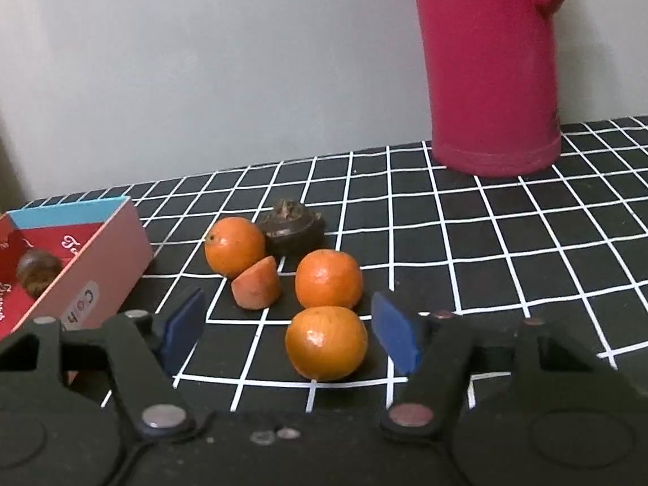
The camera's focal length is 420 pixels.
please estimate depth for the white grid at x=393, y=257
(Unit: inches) 10.6 in
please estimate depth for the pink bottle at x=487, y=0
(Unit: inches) 10.5 in
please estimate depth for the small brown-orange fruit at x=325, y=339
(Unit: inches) 7.1 in
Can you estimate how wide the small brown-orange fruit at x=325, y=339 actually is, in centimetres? 3.8 cm
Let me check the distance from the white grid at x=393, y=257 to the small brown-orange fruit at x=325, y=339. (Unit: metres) 0.106 m
